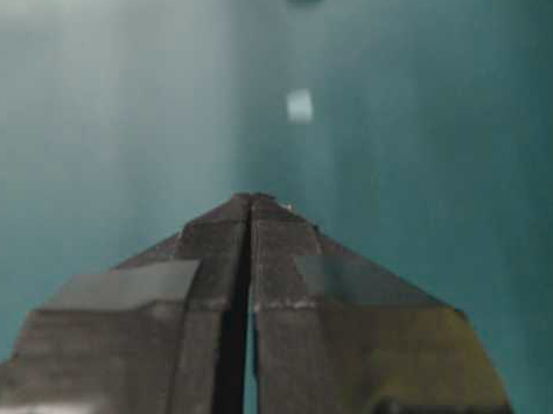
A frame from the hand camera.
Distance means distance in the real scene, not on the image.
Pixel column 172, row 131 and pixel column 509, row 346: distance? Round it. Around 7 inches
Pixel column 333, row 65 and pixel column 76, row 93: distance? Round it. Around 5 inches
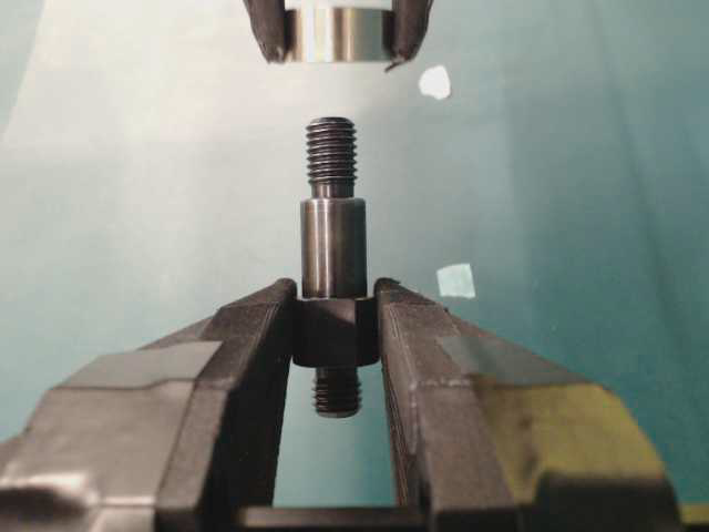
Pixel column 176, row 227 and pixel column 157, row 78: distance? Round it. Around 3 inches
Pixel column 165, row 460 and pixel column 60, row 133: distance? Round it. Around 9 inches
